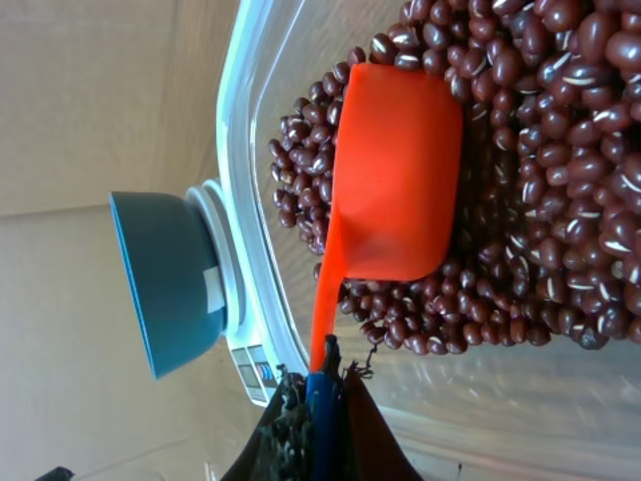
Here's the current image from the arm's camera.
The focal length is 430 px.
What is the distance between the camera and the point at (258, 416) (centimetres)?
50.6
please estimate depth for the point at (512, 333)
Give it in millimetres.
114
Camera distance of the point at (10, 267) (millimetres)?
993
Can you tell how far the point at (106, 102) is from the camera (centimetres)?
64.1
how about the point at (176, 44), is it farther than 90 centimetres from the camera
No
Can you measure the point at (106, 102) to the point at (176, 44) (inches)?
8.0
